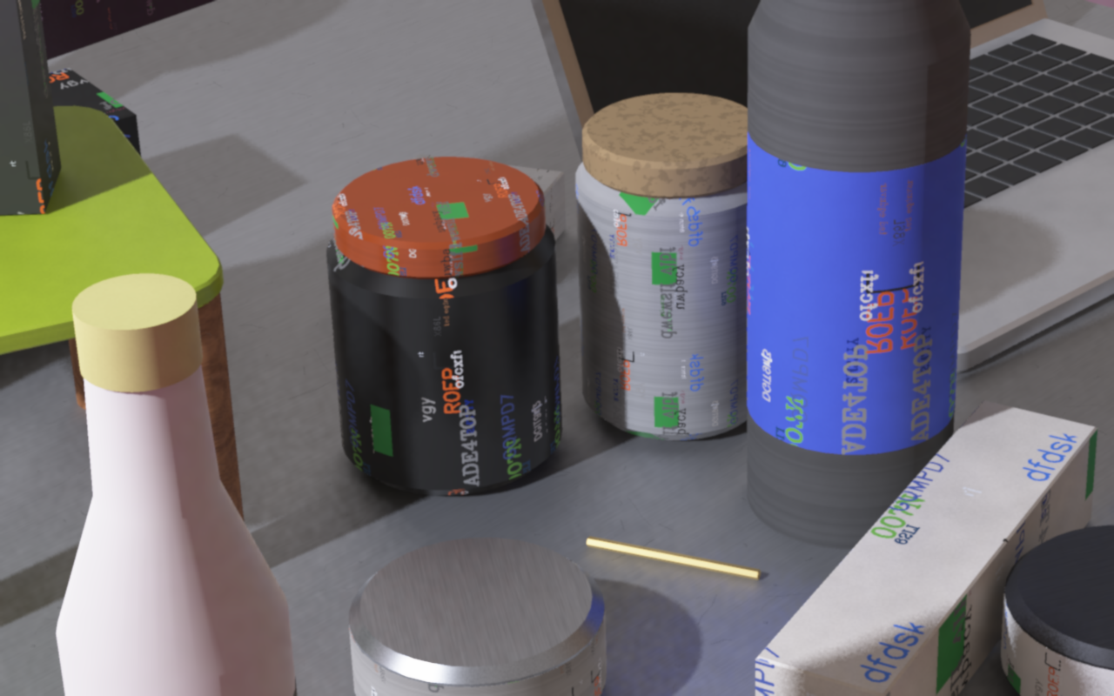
distance camera the spot at [218, 353]
=> approx. 91.3 cm
distance camera the spot at [993, 217]
=> approx. 117.4 cm
distance camera the jar seen at [445, 324]
=> approx. 96.3 cm
distance camera the spot at [53, 638]
=> approx. 92.8 cm
distance camera the spot at [730, 369]
=> approx. 101.9 cm
distance camera the spot at [83, 397]
=> approx. 106.9 cm
